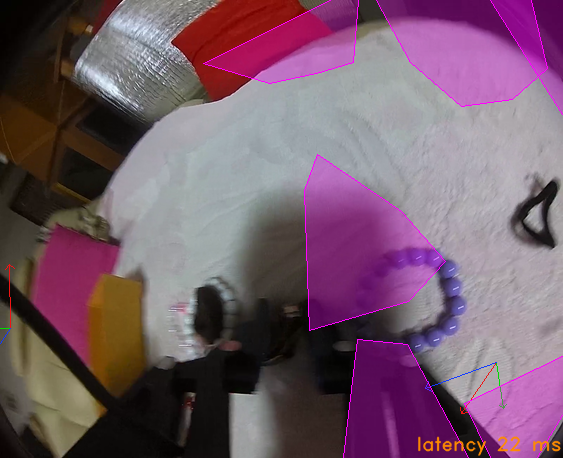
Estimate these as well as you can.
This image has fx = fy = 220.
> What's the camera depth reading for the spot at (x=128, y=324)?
21.2 centimeters
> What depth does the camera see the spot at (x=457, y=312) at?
7.4 centimeters
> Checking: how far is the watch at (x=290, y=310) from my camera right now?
11.9 centimeters
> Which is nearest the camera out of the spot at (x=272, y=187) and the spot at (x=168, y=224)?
The spot at (x=272, y=187)
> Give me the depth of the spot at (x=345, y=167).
13.7 centimeters
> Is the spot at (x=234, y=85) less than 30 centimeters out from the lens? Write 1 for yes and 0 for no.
0
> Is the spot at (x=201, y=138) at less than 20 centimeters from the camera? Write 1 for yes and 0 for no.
0
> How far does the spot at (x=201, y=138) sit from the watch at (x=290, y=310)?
33.9 centimeters
